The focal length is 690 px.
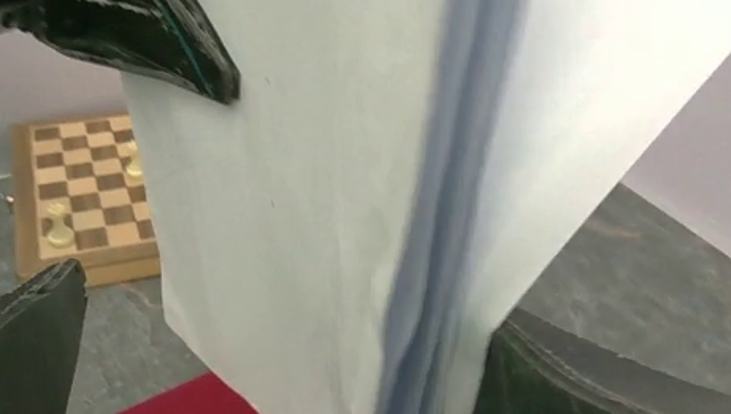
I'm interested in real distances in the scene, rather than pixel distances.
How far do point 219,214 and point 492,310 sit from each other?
169 millimetres

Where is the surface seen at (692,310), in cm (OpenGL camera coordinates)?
(29.4, -9.4, -68.0)

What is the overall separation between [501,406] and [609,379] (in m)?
0.022

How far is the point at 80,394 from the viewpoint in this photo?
50.1cm

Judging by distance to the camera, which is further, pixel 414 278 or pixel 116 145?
pixel 116 145

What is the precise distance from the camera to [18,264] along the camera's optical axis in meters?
0.573

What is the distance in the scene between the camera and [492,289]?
12.4cm

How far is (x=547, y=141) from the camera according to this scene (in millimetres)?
127

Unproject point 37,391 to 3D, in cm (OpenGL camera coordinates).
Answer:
(-5.6, -3.1, -11.0)

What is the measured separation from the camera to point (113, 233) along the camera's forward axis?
0.623m

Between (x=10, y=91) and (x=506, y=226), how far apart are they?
0.766 metres

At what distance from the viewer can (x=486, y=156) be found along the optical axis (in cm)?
12.5

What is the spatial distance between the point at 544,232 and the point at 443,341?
27 mm

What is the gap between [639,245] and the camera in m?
0.755

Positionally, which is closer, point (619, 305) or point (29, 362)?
point (29, 362)

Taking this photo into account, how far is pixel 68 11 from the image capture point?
0.763 feet

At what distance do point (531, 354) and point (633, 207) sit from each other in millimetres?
768

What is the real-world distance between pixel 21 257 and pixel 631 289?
0.569 meters

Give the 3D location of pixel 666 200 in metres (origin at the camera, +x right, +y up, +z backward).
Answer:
(0.329, 0.008, -0.820)

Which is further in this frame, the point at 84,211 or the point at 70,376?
the point at 84,211

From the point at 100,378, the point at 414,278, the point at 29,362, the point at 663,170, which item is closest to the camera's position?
the point at 29,362

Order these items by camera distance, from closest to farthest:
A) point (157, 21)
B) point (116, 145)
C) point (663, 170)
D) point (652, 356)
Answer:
point (157, 21) < point (652, 356) < point (116, 145) < point (663, 170)

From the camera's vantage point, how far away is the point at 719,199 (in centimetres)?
77.4
